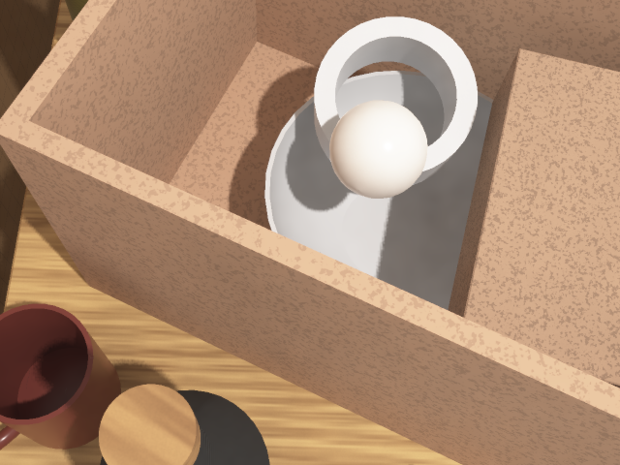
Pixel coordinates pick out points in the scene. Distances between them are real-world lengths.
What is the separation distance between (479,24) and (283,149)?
0.514 feet

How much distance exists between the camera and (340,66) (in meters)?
0.495

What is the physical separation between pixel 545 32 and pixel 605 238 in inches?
6.27

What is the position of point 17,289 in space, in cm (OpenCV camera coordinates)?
(-21.2, 4.1, 57.5)

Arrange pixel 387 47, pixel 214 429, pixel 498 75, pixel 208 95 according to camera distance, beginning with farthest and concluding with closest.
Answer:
1. pixel 208 95
2. pixel 498 75
3. pixel 387 47
4. pixel 214 429

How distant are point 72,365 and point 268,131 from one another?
0.233 metres

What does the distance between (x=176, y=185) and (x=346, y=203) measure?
13.4 centimetres

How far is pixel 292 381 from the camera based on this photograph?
1.810 feet

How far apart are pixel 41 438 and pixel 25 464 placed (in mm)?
51

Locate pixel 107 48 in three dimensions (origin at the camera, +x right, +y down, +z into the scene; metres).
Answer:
(-0.108, -0.098, 0.424)

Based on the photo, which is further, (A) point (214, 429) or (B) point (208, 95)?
(B) point (208, 95)

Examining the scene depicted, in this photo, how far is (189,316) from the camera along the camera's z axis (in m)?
0.522

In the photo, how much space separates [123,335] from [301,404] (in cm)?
13.6

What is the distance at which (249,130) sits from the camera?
0.633m

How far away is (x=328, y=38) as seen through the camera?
620 mm

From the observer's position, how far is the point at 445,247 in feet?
1.877

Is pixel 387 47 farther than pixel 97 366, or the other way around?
pixel 387 47

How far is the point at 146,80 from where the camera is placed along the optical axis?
490 mm

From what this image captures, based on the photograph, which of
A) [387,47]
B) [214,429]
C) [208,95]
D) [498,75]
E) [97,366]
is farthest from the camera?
[208,95]

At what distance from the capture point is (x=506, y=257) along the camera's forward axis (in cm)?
42.3

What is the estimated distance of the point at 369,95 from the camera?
56.7 cm

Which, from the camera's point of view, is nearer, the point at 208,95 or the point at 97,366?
the point at 97,366

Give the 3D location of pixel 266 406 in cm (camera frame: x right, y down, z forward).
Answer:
(-3.0, 12.1, 55.0)
